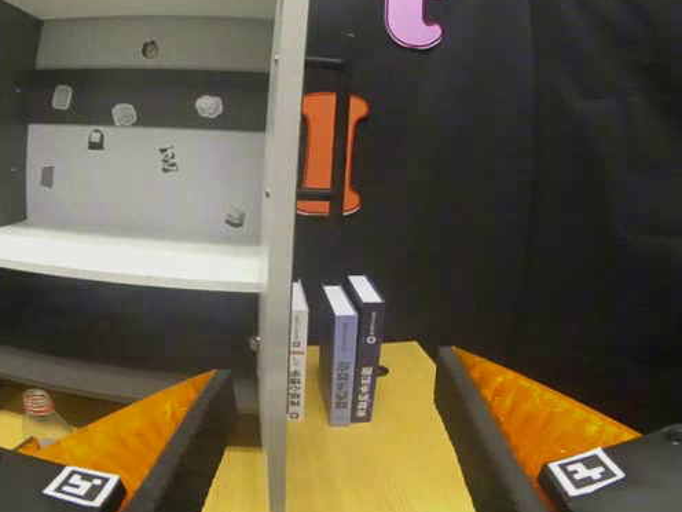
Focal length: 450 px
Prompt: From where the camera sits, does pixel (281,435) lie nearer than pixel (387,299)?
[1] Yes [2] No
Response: [1] Yes

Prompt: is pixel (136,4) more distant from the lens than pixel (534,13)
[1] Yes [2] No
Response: [2] No

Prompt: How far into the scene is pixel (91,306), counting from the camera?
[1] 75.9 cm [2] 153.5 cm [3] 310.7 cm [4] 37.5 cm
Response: [1] 75.9 cm

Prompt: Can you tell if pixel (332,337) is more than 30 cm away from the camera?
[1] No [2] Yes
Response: [2] Yes

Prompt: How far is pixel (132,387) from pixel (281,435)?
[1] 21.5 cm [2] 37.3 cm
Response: [2] 37.3 cm

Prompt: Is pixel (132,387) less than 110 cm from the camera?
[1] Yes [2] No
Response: [1] Yes

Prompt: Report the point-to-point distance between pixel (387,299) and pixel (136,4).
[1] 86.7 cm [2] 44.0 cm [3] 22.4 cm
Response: [1] 86.7 cm

